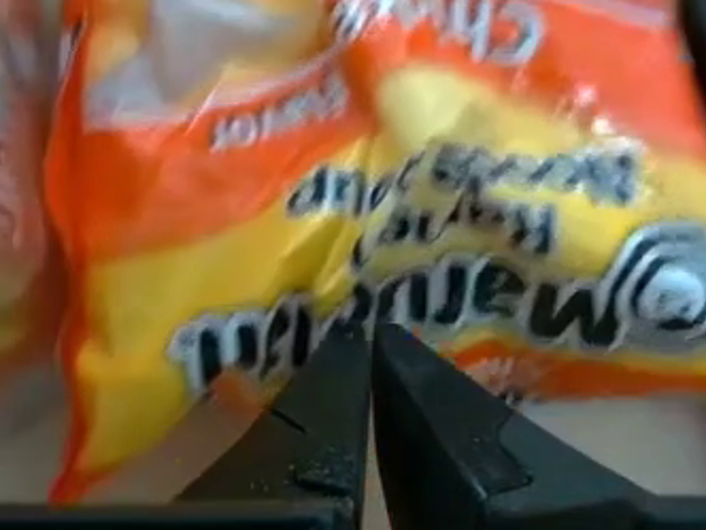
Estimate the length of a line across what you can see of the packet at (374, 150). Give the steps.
Actual span ~ 11.8 cm
Edges: (48, 188), (703, 112)
Apparent span = sqrt((703 - 48)**2 + (188 - 112)**2) = 659 px
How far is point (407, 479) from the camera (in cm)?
8.5
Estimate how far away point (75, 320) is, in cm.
10.9
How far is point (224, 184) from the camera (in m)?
0.107
